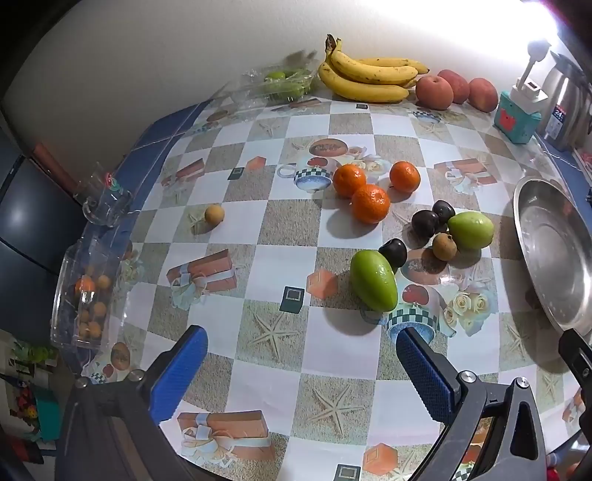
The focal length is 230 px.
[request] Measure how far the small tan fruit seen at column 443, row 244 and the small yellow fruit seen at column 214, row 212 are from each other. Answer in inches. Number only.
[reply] 9.9
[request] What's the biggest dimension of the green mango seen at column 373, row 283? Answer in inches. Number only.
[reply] 2.1
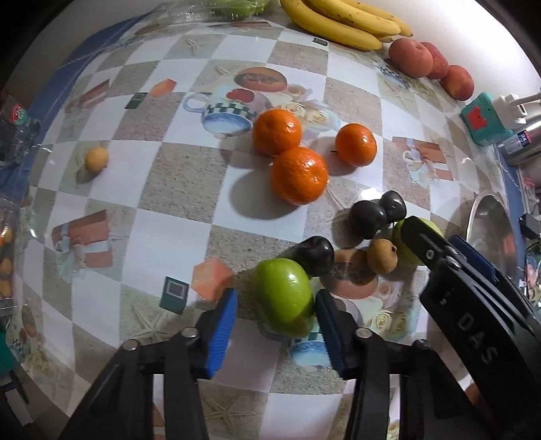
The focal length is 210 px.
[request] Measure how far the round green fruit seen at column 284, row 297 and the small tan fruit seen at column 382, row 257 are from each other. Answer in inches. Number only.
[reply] 3.1
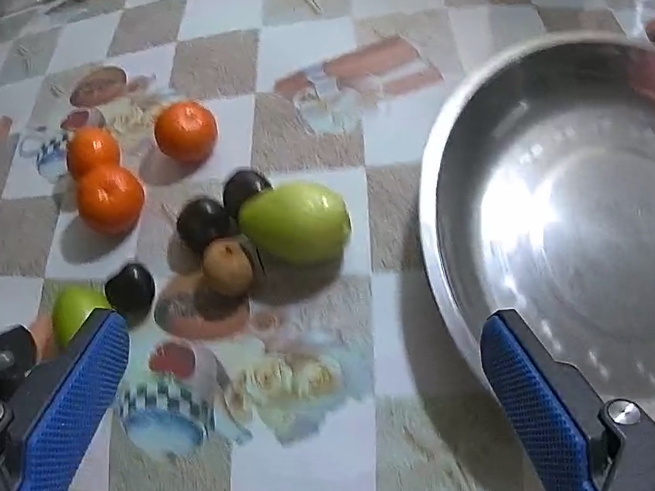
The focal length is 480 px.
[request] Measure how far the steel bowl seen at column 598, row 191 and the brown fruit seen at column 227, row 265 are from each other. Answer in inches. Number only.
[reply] 7.9
